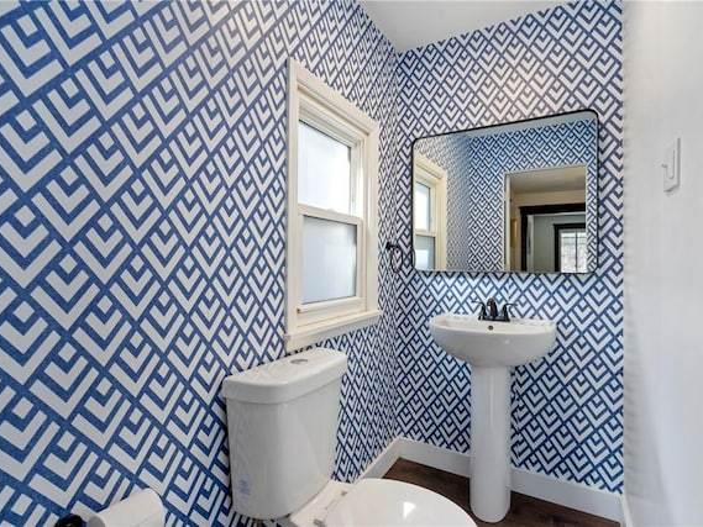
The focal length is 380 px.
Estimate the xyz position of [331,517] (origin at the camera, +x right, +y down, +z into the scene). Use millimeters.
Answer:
(-54, 715, 1077)

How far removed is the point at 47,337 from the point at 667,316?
1429mm

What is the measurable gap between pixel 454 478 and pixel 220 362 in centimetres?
158

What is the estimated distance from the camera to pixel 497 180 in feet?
6.70

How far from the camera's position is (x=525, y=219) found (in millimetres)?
1954

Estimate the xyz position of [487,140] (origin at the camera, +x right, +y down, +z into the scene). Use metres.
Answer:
(0.74, -0.67, 2.05)

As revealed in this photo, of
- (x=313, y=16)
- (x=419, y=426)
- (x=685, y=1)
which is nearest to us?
(x=685, y=1)

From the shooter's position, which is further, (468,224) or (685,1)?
(468,224)

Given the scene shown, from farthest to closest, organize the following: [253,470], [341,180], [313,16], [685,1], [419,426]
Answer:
1. [419,426]
2. [341,180]
3. [313,16]
4. [253,470]
5. [685,1]

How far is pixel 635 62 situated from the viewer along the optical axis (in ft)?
4.62

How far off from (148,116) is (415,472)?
2.10m

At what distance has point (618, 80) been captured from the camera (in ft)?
5.59

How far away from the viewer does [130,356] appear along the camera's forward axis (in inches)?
35.7

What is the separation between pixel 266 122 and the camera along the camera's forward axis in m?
1.30

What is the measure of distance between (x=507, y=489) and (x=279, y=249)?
1.53 metres

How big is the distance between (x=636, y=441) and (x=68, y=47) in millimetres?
2085

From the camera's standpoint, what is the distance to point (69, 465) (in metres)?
0.80

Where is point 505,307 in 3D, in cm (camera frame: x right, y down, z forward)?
(78, 22, 189)

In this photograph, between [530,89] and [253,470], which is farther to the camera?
[530,89]

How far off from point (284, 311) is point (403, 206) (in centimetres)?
116

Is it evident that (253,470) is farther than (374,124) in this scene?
No

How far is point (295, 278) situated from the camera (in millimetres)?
1431

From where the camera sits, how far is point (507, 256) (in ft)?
6.48
